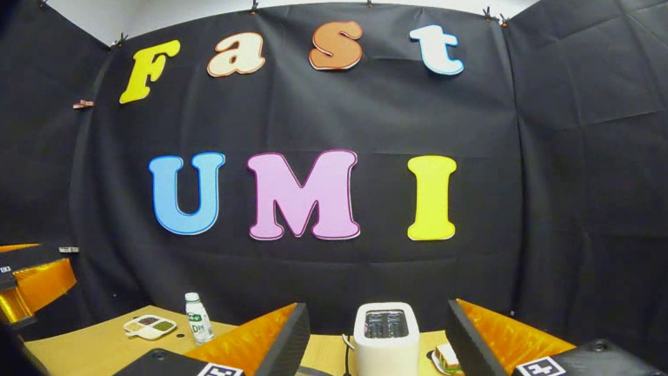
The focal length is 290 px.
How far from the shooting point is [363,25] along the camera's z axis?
0.95 metres

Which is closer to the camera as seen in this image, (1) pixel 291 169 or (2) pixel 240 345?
(2) pixel 240 345

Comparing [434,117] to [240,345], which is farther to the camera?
[434,117]

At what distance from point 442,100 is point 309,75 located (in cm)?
49.3

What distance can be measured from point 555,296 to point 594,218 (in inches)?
13.63

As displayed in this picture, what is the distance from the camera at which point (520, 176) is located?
34.37 inches

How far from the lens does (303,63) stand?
0.94 meters

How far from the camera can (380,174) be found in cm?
90.3

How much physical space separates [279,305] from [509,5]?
1.90 meters

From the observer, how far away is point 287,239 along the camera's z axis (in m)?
0.91

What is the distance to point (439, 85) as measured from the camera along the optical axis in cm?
90.8

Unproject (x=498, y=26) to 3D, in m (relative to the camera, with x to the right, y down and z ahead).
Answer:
(0.732, -0.861, 0.926)

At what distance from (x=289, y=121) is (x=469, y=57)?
760 mm

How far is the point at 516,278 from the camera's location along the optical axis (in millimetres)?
856

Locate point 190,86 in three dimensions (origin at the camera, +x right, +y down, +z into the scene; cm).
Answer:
(-58.4, -44.1, 93.8)

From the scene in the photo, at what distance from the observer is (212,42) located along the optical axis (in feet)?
3.15

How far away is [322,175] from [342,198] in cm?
10.6

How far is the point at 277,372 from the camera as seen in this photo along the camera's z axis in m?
0.09

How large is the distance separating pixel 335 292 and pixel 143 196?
820 millimetres

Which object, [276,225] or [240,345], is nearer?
[240,345]

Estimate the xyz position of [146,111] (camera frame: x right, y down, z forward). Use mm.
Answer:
(-778, -337, 915)
